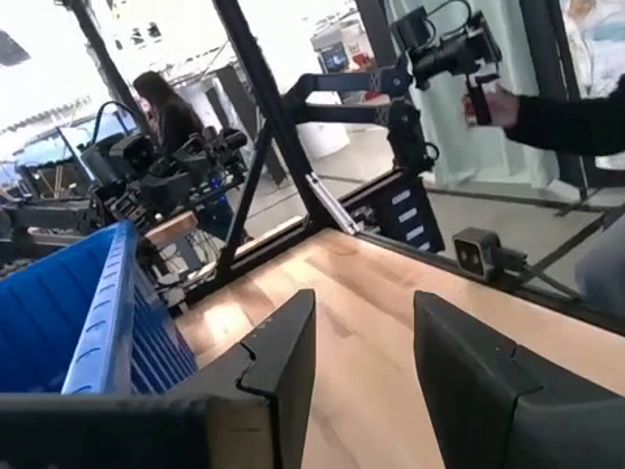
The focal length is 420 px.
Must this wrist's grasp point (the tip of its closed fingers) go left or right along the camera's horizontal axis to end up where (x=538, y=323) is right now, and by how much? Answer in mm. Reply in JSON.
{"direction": "right", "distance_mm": 185}

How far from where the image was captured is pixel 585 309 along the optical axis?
0.350 metres

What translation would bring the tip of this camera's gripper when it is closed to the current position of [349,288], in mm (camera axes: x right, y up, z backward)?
(36, -53, -460)

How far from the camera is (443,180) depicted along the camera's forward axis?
3326 mm

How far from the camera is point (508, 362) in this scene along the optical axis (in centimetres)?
6.6

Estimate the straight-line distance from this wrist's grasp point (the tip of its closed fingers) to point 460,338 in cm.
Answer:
3.5

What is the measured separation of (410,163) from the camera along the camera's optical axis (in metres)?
0.899

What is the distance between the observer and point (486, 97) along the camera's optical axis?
70.7 cm

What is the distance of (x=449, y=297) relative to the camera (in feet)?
1.484

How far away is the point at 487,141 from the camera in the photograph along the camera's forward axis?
2866 millimetres

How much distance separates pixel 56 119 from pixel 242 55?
4.000 metres

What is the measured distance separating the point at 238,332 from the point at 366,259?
0.212 m

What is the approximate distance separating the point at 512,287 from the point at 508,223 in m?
2.157

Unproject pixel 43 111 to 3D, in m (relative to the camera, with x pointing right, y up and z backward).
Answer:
(-2.449, 1.124, -3.949)

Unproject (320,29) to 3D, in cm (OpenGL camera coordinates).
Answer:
(8.6, 193.9, -398.9)

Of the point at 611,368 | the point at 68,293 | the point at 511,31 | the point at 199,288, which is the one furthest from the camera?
the point at 511,31

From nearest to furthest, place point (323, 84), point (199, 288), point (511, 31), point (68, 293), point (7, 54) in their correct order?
point (68, 293) < point (199, 288) < point (323, 84) < point (511, 31) < point (7, 54)

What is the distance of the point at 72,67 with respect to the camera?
3920 mm

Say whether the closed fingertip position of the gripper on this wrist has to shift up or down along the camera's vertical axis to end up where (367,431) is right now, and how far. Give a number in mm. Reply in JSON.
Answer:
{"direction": "down", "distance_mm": 139}

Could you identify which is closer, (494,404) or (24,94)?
(494,404)

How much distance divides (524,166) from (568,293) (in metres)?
2.612

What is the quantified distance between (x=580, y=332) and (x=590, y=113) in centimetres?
51.2

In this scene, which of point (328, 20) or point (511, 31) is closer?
point (511, 31)

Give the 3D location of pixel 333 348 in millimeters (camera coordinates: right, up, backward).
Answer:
(24, -125, -462)

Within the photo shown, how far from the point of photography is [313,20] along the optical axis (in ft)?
13.050

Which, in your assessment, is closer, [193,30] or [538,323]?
[538,323]

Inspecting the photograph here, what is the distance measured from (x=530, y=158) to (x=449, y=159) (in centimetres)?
80.3
